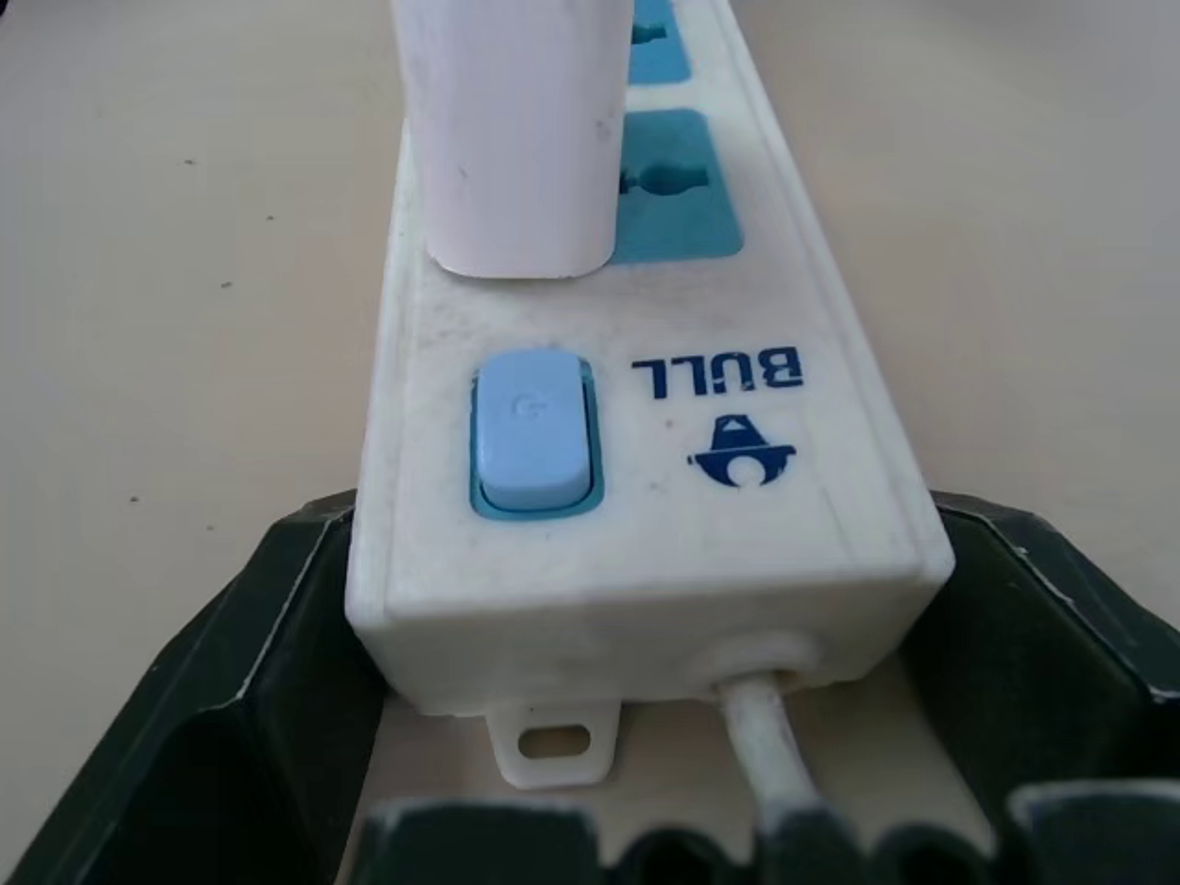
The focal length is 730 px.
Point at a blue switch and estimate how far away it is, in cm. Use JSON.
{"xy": [530, 397], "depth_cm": 7.3}
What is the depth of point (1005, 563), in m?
0.070
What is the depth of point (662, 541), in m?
0.066
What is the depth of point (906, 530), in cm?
6.6
